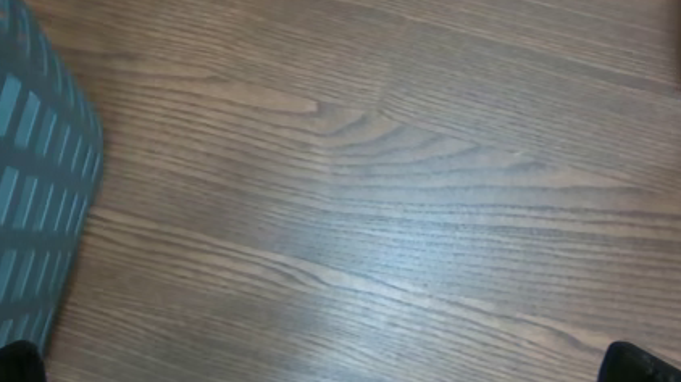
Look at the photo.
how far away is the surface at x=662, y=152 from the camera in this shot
43 centimeters
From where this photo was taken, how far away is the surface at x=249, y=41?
41 centimeters
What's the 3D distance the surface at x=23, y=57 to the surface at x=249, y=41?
21 centimeters
